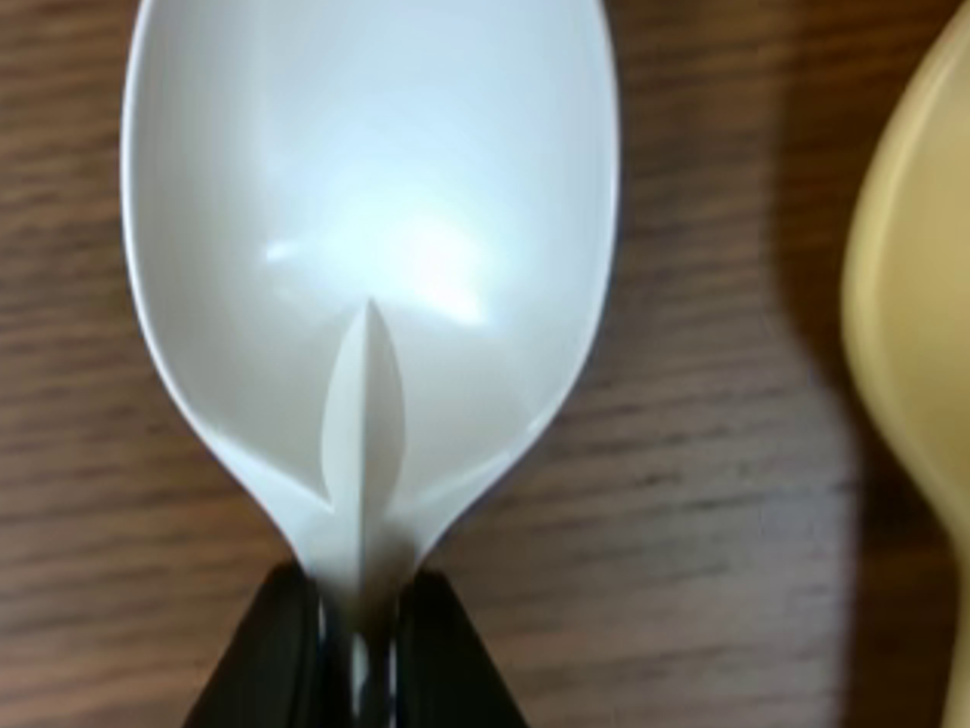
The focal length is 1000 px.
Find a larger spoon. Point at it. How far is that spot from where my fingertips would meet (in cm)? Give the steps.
Where the fingertips would meet: at (353, 614), depth: about 9.5 cm
Larger spoon: at (369, 127), depth: about 8.2 cm
Forward = object depth - fingertip depth = 8.2 - 9.5 = -1.3 cm
Right of the fingertips: about 0.1 cm
Down from the fingertips: about -4.5 cm
Straight-line distance = sqrt(forward^2 + right^2 + down^2) = sqrt((-1.3)^2 + 0.1^2 + (-4.5)^2) = 4.7 cm
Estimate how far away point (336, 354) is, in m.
0.086
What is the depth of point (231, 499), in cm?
9.5
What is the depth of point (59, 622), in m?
0.098
